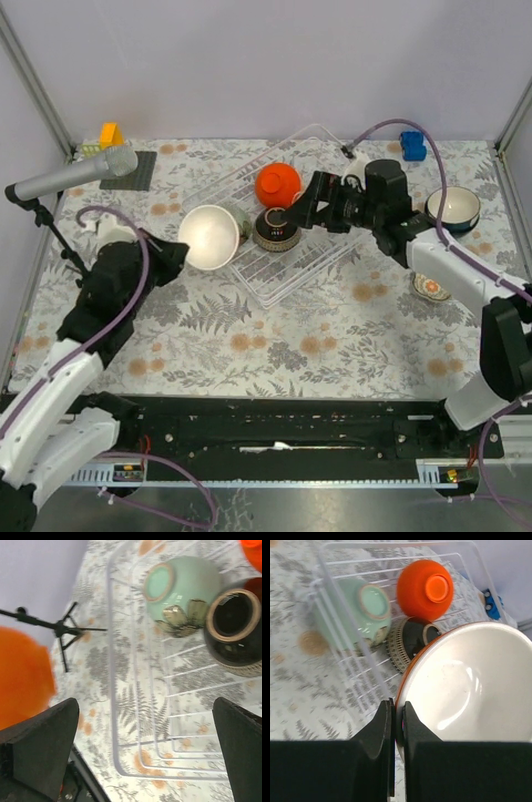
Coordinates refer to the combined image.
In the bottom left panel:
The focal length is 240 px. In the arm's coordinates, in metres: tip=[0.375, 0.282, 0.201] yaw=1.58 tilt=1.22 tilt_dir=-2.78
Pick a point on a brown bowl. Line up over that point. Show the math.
Brown bowl: pixel (249, 627)
Going straight down, the gripper lands at: (254, 711)
Gap right in the picture ≈ 0.031 m (as if seen from straight overhead; perspective puts the point's pixel left of the landing spot)
Gap up in the picture ≈ 0.075 m
Picture right, in the arm's axes = (cos(yaw), sin(yaw)) = (cos(1.58), sin(1.58)) = (-0.009, 1.000)
Picture up, in the arm's axes = (-sin(yaw), cos(yaw)) = (-1.000, -0.009)
Move = gap right × picture right + gap up × picture up = 0.031 × (-0.009, 1.000) + 0.075 × (-1.000, -0.009) = (-0.075, 0.030) m
New position = tip + move = (0.375, 0.282) + (-0.075, 0.030) = (0.300, 0.312) m
Distance to move = √((-0.075)² + 0.030²) = 0.081 m
Lined up already (within 0.02 m)? 0.081 ≥ 0.02, so no
